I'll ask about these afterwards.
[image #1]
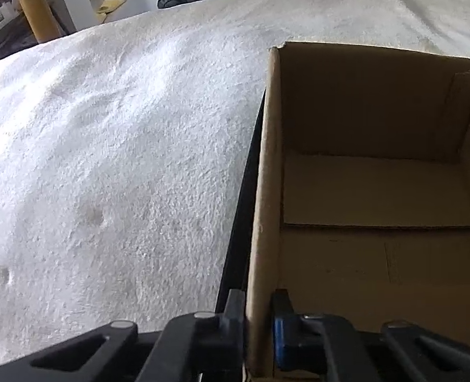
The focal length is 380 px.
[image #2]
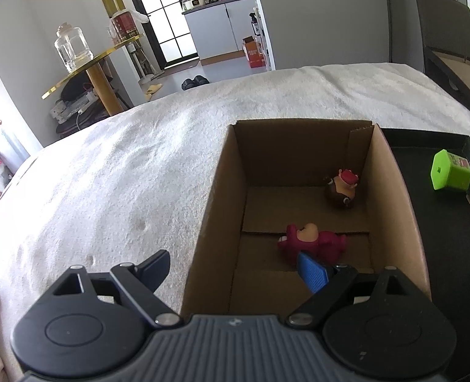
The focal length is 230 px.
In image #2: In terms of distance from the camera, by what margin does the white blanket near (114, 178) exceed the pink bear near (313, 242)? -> Just about 8.4 inches.
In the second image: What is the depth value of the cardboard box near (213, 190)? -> Roughly 6.4 inches.
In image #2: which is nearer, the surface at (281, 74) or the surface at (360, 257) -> Looks like the surface at (360, 257).
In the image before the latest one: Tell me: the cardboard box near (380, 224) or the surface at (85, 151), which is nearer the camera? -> The cardboard box near (380, 224) is closer to the camera.
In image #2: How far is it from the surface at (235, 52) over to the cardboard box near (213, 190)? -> 100.1 inches
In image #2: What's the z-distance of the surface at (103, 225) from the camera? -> Approximately 12.1 inches.
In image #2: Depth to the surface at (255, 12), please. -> I'd estimate 48.1 inches.
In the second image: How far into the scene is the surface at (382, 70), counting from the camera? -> The surface at (382, 70) sits about 17.4 inches away.
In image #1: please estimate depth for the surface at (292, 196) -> Maybe 9.4 inches.
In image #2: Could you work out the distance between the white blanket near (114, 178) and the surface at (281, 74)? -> 18.7 inches or so.
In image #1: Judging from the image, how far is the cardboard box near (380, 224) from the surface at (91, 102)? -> About 14.9 inches.
